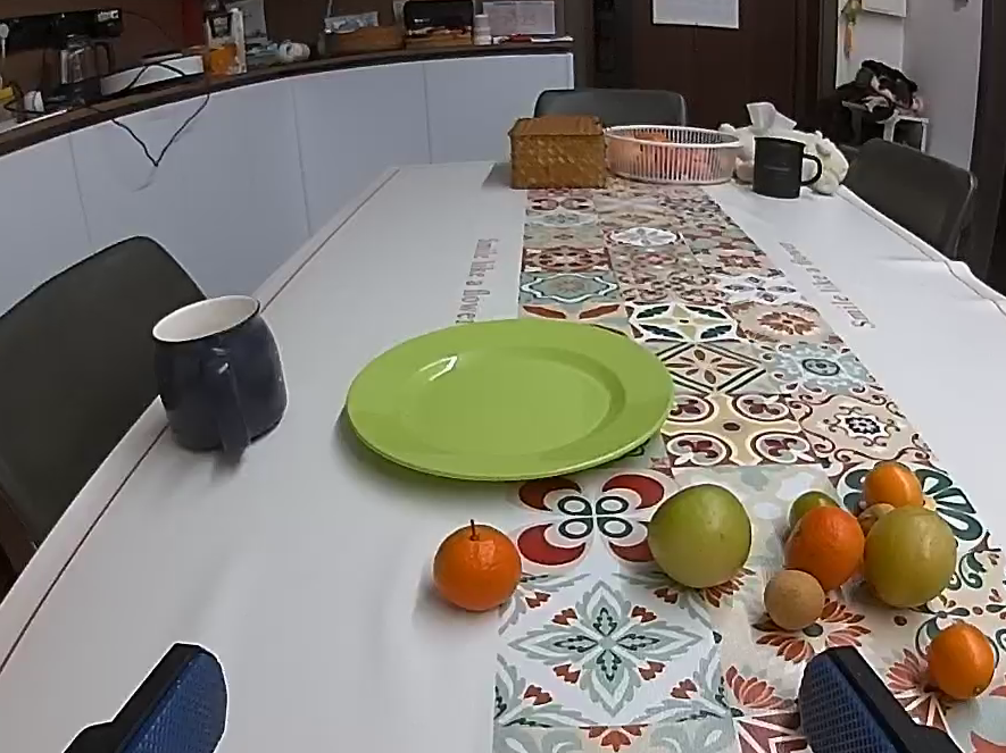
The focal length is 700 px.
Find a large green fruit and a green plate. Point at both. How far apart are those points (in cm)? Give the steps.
Large green fruit: pixel (700, 534), depth ≈ 30.7 cm
Green plate: pixel (479, 401), depth ≈ 48.6 cm
Offset in the image plane ≈ 13.1 cm
Depth offset = 48.6 - 30.7 = 17.9 cm
Distance = √(offset in the image plane² + depth offset²) = √(13.1² + 17.9²) = 22.2 cm
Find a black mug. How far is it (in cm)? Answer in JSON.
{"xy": [221, 381], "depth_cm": 40.5}
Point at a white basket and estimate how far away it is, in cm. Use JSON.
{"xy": [649, 155], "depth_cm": 109.2}
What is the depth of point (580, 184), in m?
1.092
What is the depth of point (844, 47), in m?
2.019
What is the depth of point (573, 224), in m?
0.887
